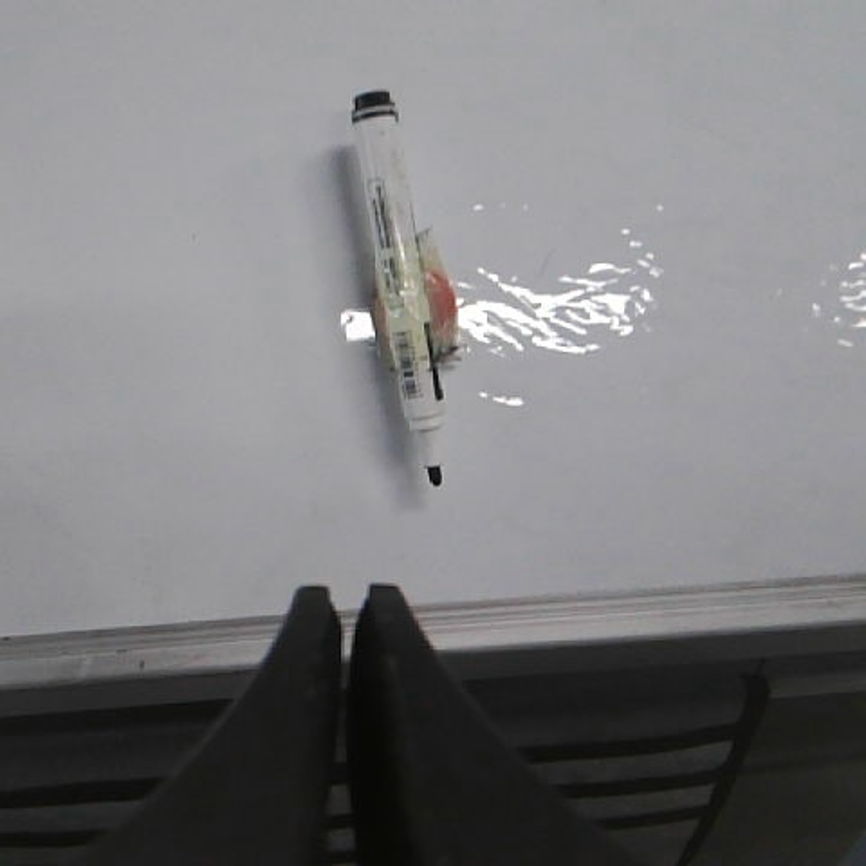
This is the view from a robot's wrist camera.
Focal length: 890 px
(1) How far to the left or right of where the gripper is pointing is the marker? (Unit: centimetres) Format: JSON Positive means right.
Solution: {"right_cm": 2.2}
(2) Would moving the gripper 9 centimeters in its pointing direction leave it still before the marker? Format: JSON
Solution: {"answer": true}
